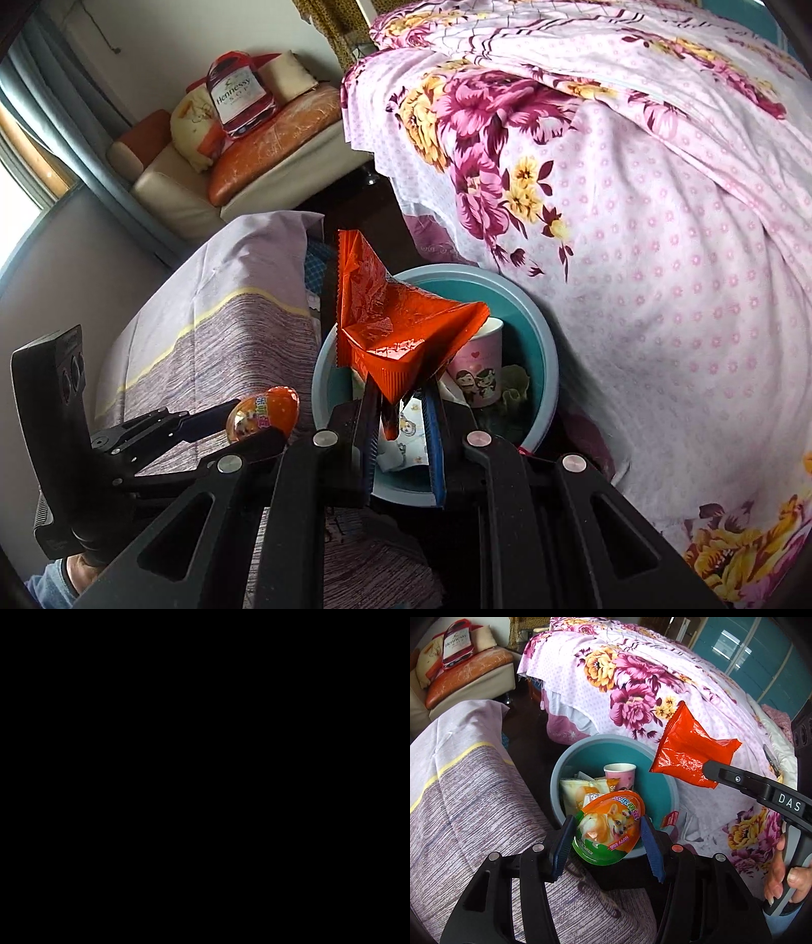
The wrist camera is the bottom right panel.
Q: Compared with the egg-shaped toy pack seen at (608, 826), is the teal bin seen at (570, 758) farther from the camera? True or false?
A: true
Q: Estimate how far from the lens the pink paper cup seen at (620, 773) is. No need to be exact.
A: 12 in
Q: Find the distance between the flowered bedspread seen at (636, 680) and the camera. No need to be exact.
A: 11 in
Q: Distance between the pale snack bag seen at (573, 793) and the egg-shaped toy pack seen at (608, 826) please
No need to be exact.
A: 7 in
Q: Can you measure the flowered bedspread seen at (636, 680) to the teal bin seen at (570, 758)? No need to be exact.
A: 8 in
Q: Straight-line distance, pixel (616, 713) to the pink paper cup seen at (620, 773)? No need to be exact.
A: 6 in
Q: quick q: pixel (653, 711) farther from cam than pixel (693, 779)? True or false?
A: true
